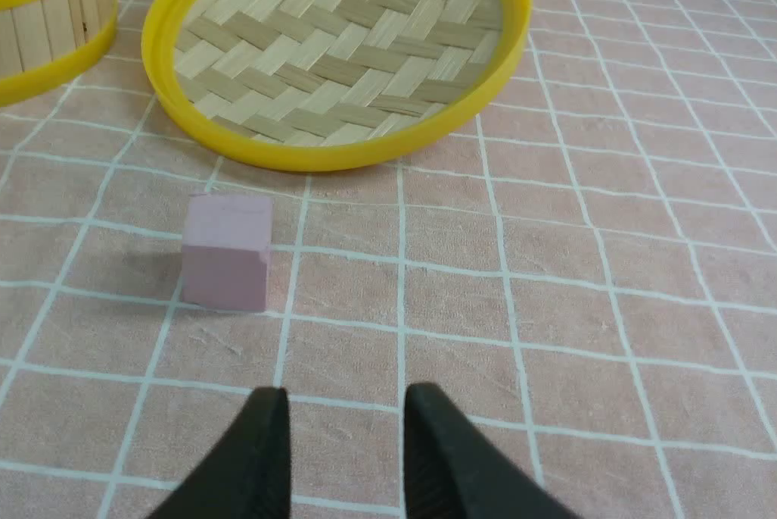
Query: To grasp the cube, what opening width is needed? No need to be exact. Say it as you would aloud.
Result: Three centimetres
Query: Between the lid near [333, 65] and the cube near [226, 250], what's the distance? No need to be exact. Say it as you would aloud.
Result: Nineteen centimetres
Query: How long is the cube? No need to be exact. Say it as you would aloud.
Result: Five centimetres
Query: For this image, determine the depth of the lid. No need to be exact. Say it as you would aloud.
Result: Forty-one centimetres
